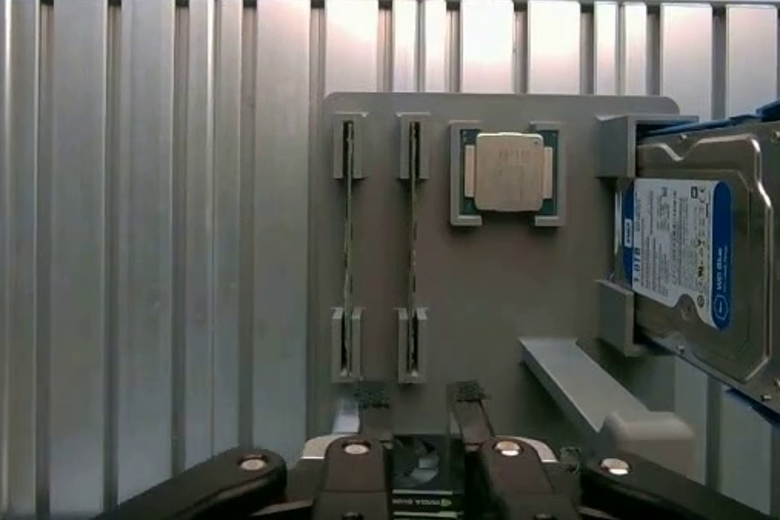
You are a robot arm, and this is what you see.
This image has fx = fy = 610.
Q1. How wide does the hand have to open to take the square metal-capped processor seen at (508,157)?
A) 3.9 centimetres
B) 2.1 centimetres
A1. A) 3.9 centimetres

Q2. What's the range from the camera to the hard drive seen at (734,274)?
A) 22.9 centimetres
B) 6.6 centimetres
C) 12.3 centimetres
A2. A) 22.9 centimetres

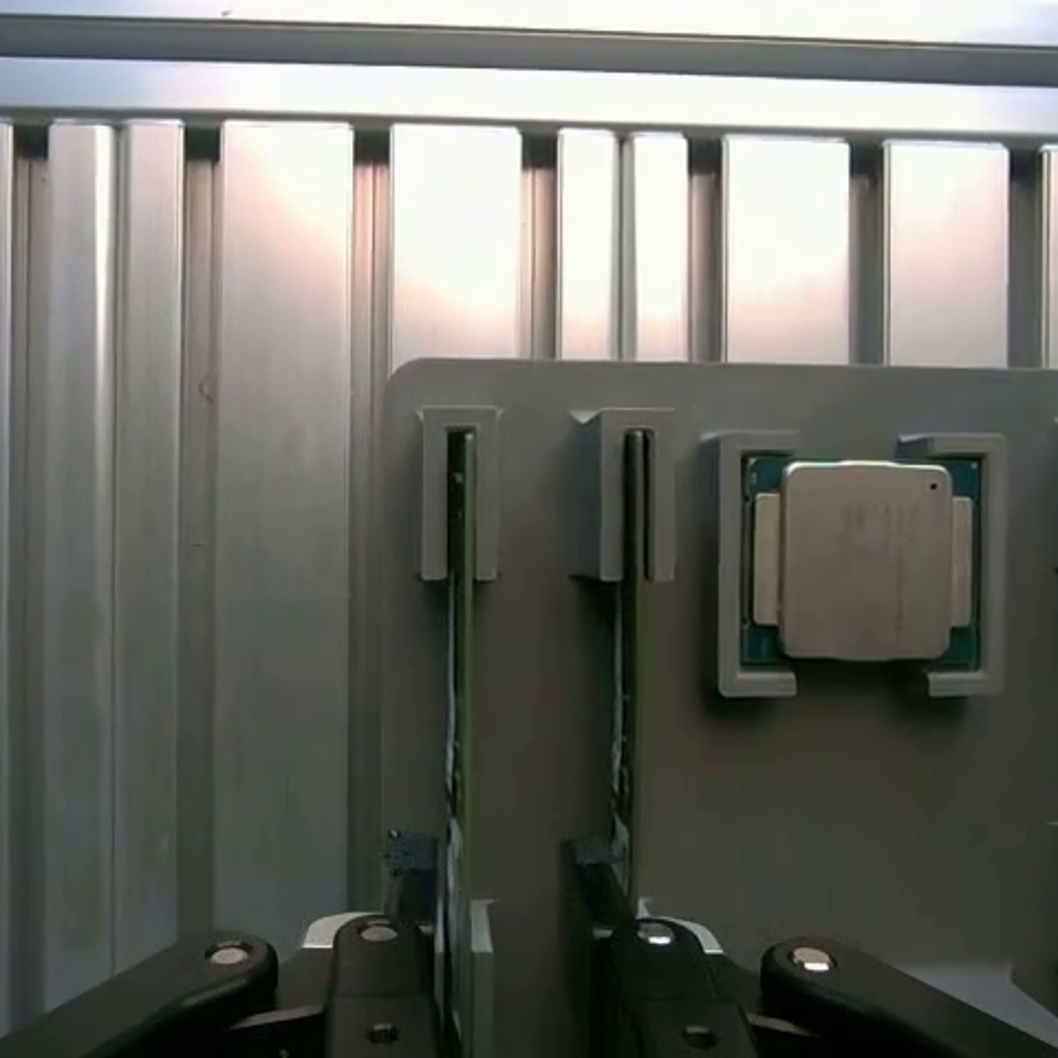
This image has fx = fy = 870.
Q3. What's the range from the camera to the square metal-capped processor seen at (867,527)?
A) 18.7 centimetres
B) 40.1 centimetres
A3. A) 18.7 centimetres

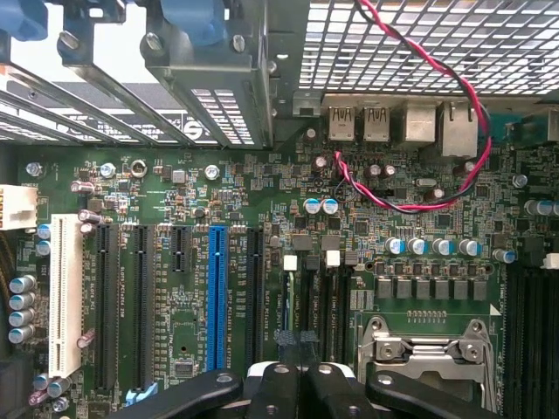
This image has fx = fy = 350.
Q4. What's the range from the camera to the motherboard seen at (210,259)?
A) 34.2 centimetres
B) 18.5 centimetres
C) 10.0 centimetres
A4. B) 18.5 centimetres

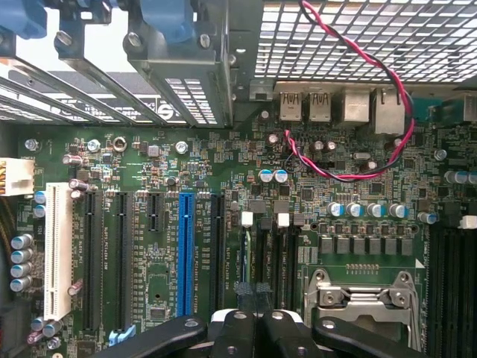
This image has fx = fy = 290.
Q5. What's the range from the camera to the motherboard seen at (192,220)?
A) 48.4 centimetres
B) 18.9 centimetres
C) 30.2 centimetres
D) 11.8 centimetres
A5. B) 18.9 centimetres

